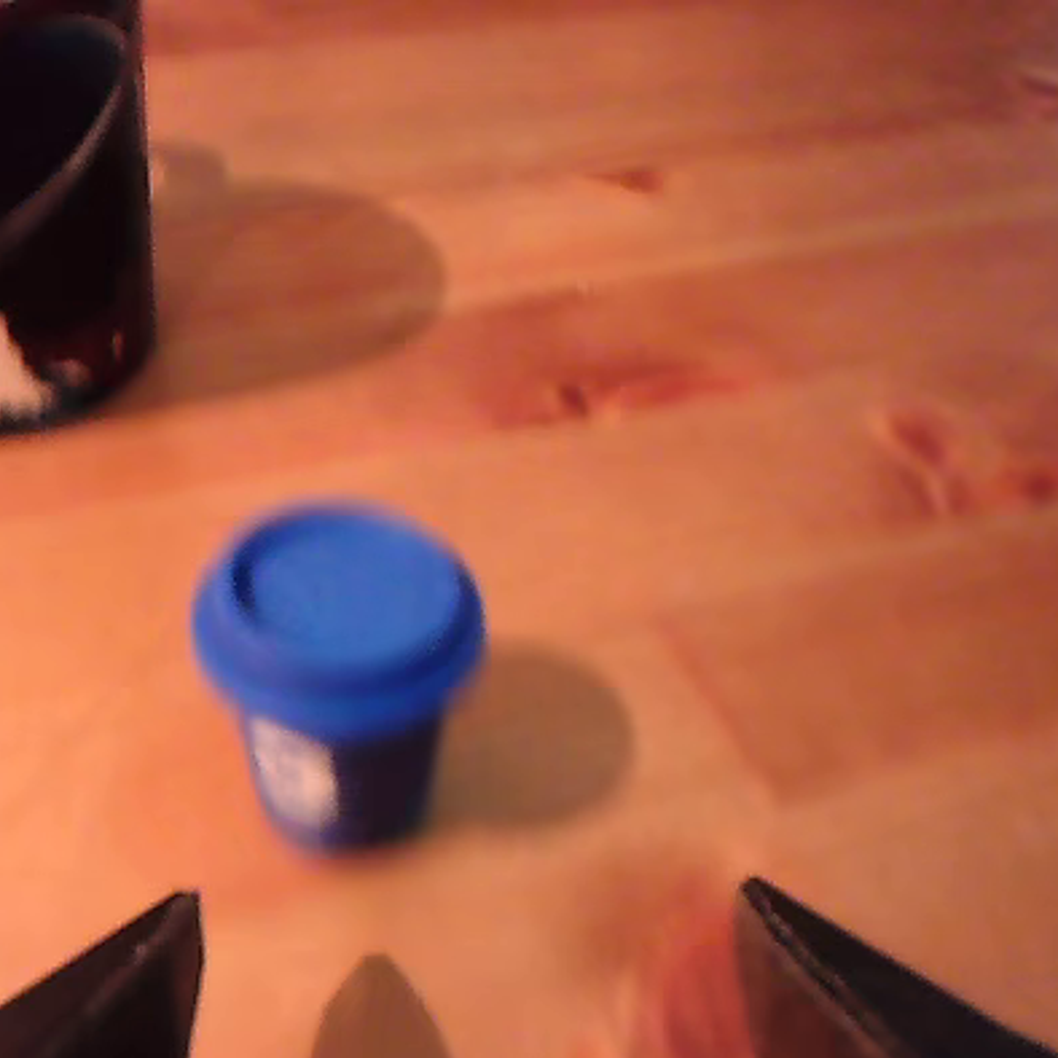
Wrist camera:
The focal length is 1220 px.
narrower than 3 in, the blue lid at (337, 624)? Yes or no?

yes

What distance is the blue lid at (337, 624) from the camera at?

about 5.6 in

